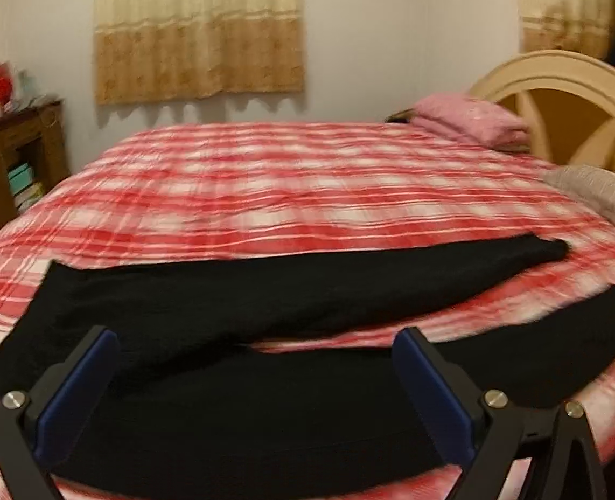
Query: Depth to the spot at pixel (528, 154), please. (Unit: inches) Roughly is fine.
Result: 49 inches.
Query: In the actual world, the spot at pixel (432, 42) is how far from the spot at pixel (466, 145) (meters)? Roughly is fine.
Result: 1.34 meters.
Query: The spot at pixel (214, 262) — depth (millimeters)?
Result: 414 millimeters.
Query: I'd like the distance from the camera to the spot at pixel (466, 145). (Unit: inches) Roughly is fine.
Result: 48 inches.
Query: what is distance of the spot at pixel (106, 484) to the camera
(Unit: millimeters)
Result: 161 millimeters.
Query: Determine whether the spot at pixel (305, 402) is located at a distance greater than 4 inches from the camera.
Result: Yes.
